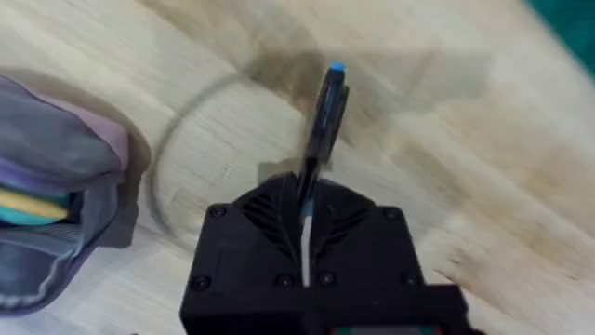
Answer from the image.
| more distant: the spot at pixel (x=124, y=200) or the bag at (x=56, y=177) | spot at pixel (x=124, y=200) |
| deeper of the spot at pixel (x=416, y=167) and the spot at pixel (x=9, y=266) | spot at pixel (x=416, y=167) |
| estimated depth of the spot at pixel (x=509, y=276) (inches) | 11.0 |
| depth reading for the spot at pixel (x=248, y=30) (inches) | 8.5 |
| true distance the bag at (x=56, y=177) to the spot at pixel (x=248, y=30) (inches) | 5.3 |
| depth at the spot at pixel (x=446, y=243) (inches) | 10.5 |
